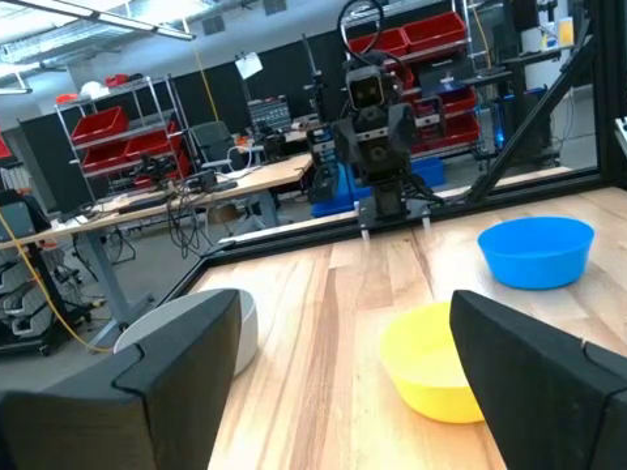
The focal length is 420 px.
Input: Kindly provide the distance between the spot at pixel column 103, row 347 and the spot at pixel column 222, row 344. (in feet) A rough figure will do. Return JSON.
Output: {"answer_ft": 10}
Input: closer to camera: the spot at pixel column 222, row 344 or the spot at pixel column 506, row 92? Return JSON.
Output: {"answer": "spot at pixel column 222, row 344"}
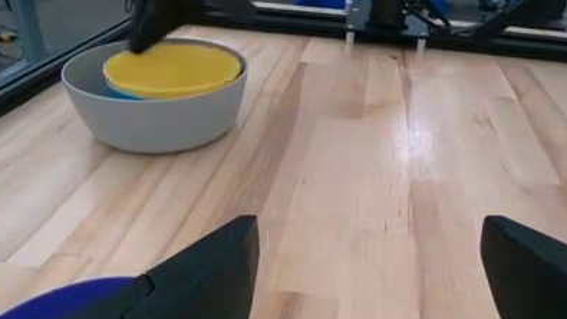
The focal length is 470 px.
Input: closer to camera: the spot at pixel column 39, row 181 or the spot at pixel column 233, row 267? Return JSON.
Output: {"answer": "spot at pixel column 233, row 267"}
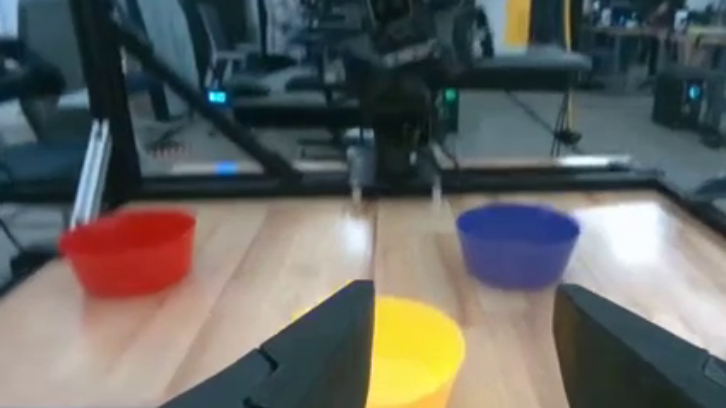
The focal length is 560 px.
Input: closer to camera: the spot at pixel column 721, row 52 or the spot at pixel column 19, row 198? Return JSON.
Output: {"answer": "spot at pixel column 19, row 198"}
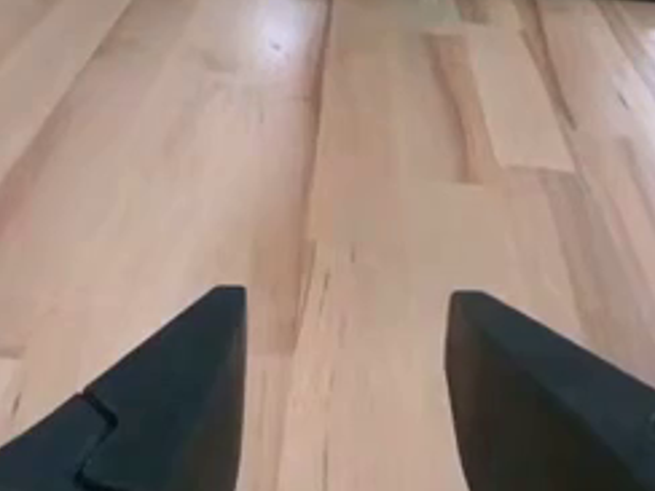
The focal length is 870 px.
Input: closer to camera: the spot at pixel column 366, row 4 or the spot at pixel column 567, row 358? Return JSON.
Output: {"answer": "spot at pixel column 567, row 358"}
